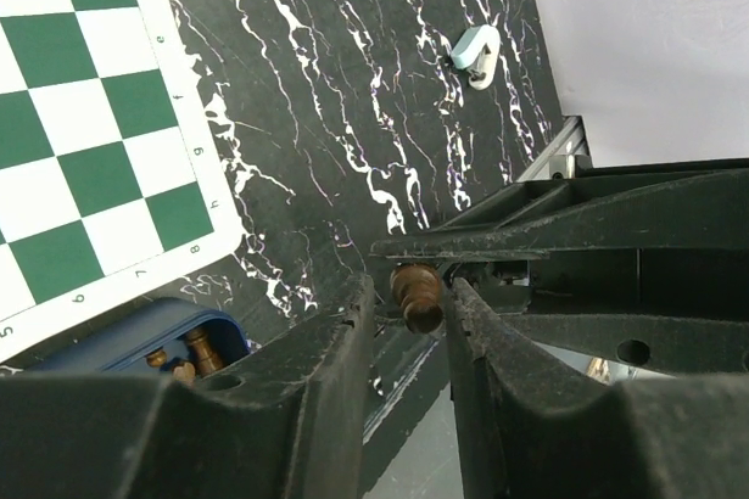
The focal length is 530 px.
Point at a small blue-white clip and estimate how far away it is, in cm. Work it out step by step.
Position in the image: (476, 50)
Endpoints: (462, 35), (494, 68)
Apparent size = sqrt((494 - 462)^2 + (68 - 35)^2) = 46 px
Actual size: about 5.0 cm
Depth = focal length * actual size / apparent size = 530 * 5.0 / 46 = 57.6 cm
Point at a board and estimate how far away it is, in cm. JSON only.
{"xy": [71, 203], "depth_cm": 29.6}
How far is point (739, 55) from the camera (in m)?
0.624
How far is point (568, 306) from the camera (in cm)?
17.3
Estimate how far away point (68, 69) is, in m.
0.292
